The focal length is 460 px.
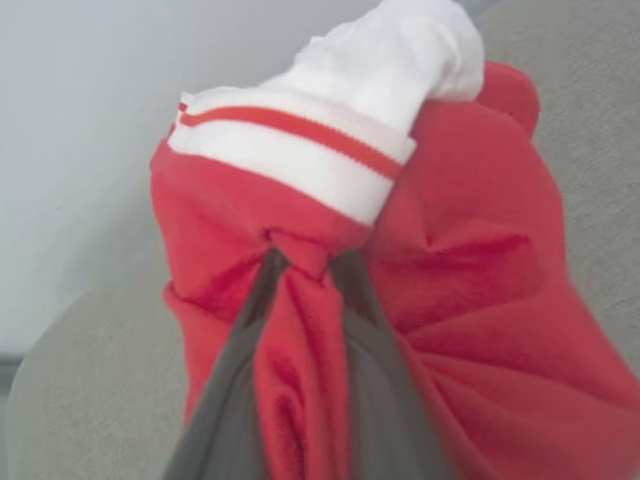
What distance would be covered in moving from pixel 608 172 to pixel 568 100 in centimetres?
6.2

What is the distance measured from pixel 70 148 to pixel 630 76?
50.1 centimetres

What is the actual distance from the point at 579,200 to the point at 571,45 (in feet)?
0.42

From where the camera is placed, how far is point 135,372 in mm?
329

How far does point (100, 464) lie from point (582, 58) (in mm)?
437

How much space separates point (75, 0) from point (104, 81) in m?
0.08

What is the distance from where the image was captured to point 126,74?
0.43 metres

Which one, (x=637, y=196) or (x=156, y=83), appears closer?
(x=637, y=196)

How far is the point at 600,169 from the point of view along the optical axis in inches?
10.61

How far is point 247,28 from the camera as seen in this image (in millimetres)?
434

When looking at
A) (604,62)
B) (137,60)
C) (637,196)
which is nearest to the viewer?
(637,196)

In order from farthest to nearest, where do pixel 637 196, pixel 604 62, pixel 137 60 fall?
1. pixel 137 60
2. pixel 604 62
3. pixel 637 196

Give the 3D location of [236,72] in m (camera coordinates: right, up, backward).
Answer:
(-0.088, 0.176, -0.470)

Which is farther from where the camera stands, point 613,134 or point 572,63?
point 572,63

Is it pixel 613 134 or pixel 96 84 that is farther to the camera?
pixel 96 84

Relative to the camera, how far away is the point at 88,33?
1.267ft

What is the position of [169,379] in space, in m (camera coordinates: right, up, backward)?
(-0.104, -0.095, -0.316)

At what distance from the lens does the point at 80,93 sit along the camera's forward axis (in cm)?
42.8

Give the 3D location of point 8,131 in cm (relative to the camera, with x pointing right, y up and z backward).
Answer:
(-29.6, 10.3, -42.5)

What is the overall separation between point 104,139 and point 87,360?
0.24 metres

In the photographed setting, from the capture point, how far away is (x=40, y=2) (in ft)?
1.15

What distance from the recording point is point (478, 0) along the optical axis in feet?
1.62

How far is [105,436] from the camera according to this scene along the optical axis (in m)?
0.32
